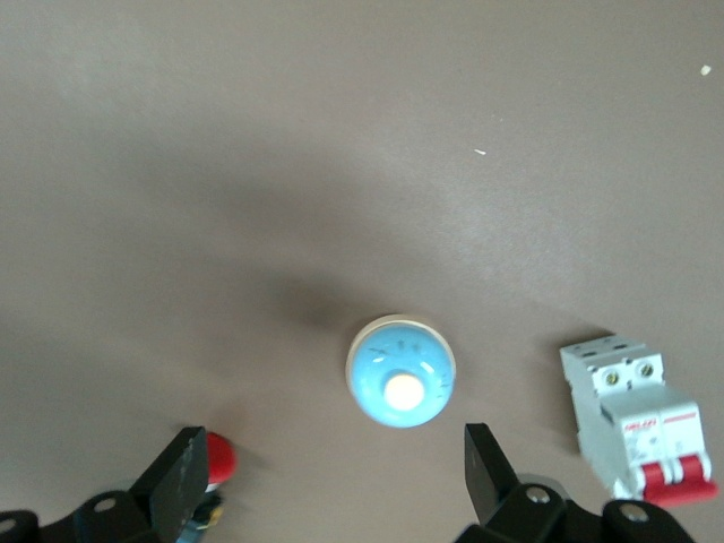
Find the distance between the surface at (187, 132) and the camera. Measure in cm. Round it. 25
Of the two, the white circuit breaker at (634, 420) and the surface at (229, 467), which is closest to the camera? white circuit breaker at (634, 420)
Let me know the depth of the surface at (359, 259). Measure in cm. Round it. 26
